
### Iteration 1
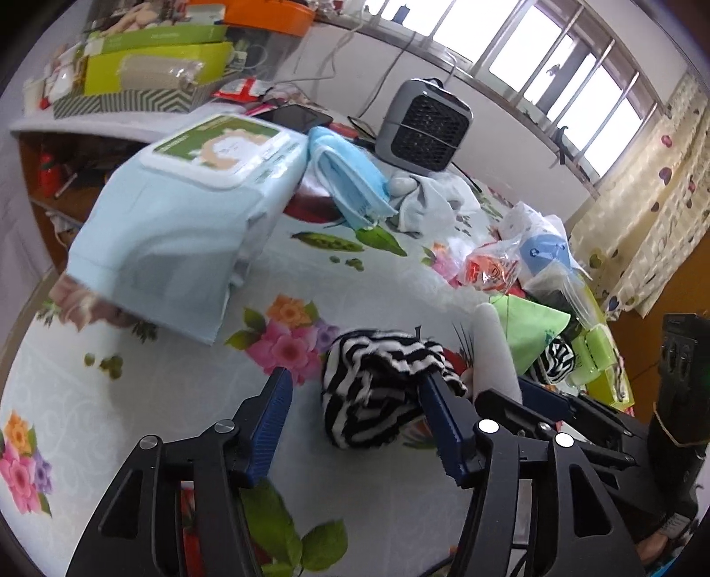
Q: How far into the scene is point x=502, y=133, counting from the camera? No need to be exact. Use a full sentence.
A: The z-distance from the camera to point x=502, y=133 is 55 cm.

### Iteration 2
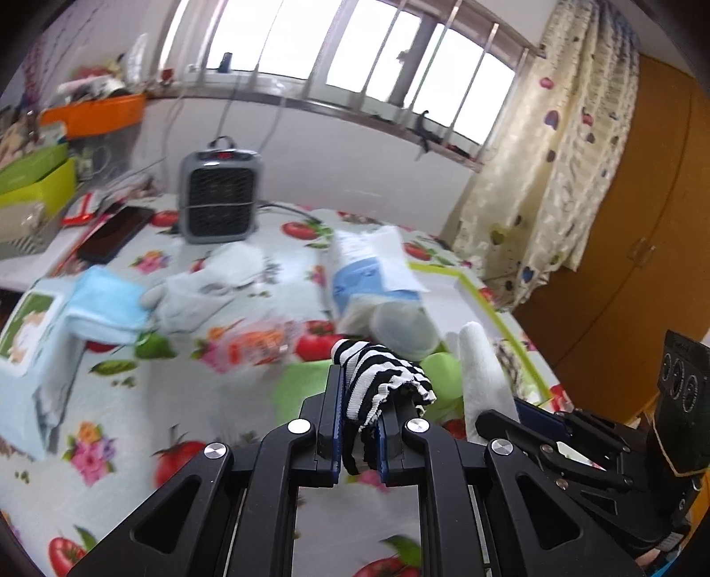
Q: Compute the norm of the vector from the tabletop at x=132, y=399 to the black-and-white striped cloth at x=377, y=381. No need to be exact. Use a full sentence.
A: Measured in 3D, the distance from the tabletop at x=132, y=399 to the black-and-white striped cloth at x=377, y=381 is 21 cm.
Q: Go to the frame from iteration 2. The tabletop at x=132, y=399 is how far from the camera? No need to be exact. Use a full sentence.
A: Measured from the camera, the tabletop at x=132, y=399 is 16 cm away.
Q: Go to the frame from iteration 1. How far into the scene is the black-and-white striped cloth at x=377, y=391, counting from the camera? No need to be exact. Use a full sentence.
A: The black-and-white striped cloth at x=377, y=391 is at a depth of 10 cm.
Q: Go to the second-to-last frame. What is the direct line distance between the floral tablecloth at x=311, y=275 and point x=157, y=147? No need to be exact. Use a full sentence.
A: The real-world distance between the floral tablecloth at x=311, y=275 and point x=157, y=147 is approximately 12 cm.
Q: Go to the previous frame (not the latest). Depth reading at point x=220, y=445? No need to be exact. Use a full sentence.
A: The z-distance from the camera to point x=220, y=445 is 7 cm.
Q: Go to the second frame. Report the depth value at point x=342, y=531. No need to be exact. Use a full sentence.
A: The camera sees point x=342, y=531 at a depth of 15 cm.
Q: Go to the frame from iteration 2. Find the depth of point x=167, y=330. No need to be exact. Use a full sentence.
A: The distance between the lens and point x=167, y=330 is 22 cm.
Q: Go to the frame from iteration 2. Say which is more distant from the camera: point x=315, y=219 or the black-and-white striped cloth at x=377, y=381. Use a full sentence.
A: Of point x=315, y=219 and the black-and-white striped cloth at x=377, y=381, the camera is farther from point x=315, y=219.
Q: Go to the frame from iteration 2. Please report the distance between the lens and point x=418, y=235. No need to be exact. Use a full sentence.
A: The z-distance from the camera to point x=418, y=235 is 63 cm.
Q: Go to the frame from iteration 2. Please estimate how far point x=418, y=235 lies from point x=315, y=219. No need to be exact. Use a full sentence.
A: distance from point x=418, y=235 to point x=315, y=219 is roughly 26 cm
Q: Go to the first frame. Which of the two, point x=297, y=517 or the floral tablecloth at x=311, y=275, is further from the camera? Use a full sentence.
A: Of point x=297, y=517 and the floral tablecloth at x=311, y=275, the one with the larger depth is the floral tablecloth at x=311, y=275.
